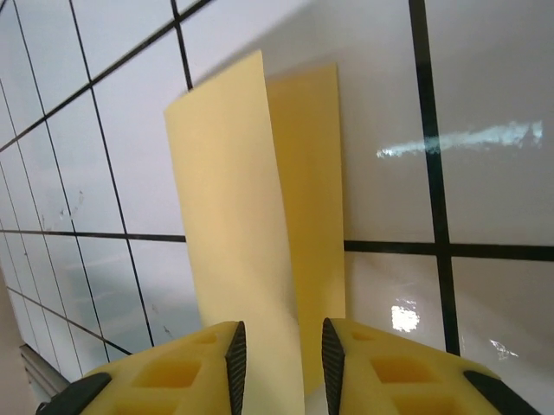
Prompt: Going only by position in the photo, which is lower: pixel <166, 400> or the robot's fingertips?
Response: In the photo, pixel <166, 400> appears lower than the robot's fingertips.

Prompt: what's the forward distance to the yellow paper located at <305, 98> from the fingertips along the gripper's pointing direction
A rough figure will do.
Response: Around 5 centimetres forward.

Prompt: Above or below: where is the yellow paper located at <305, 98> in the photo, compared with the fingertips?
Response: In the photo, the yellow paper located at <305, 98> is above the fingertips.

